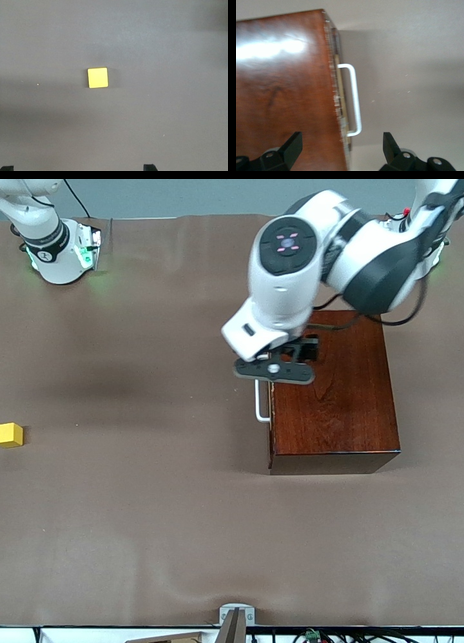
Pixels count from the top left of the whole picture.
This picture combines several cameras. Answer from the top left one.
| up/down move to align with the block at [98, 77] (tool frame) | 4.2 centimeters up |
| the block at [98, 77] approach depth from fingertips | 41.2 centimeters |
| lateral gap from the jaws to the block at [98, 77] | 2.6 centimeters right |
